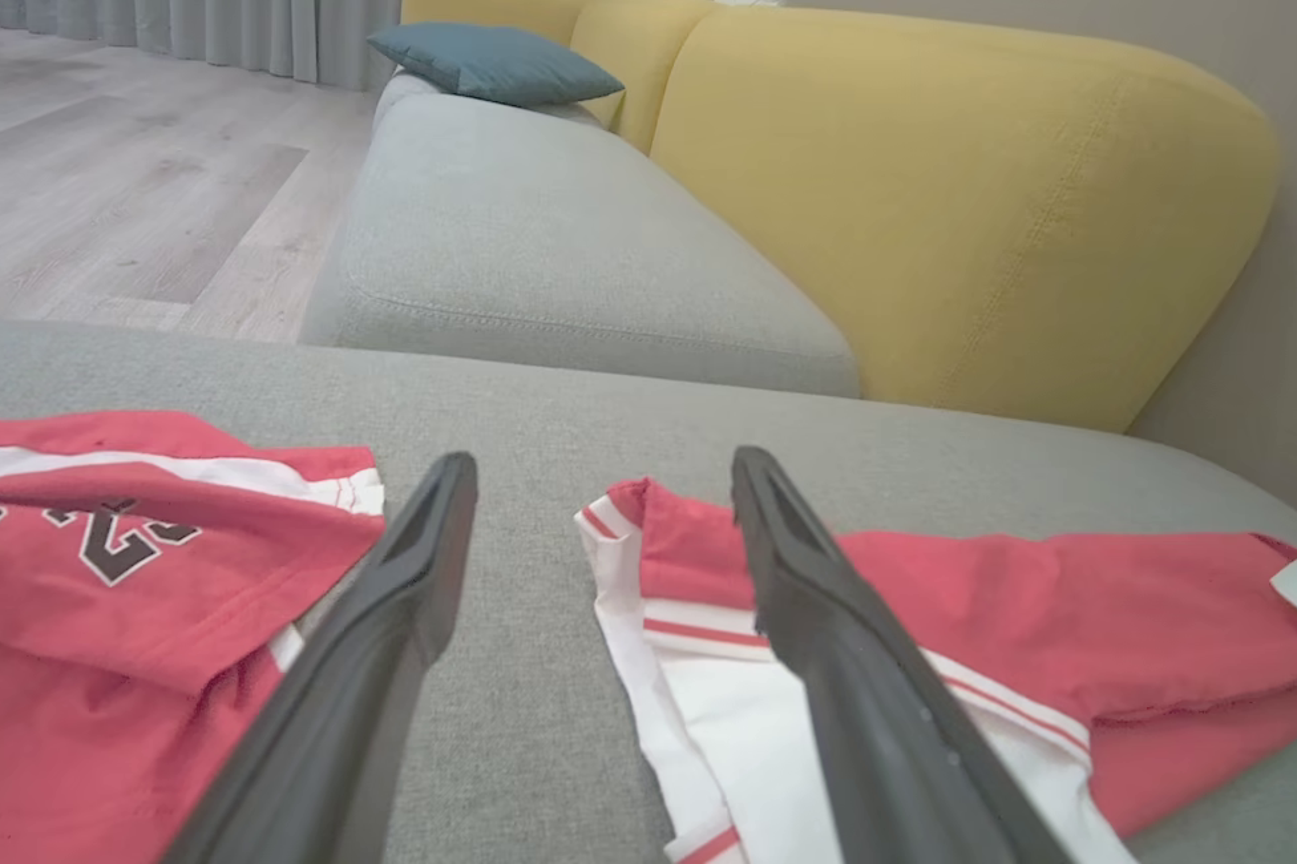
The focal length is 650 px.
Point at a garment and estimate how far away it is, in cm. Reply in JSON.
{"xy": [35, 582], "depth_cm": 16.3}
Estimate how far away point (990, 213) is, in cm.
60.8
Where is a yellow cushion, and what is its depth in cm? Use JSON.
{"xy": [998, 184], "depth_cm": 60.2}
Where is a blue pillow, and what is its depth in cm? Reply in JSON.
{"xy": [501, 64], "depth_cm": 148.7}
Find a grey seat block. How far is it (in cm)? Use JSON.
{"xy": [530, 254], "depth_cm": 62.7}
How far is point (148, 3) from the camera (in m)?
2.83
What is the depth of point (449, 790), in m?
0.18
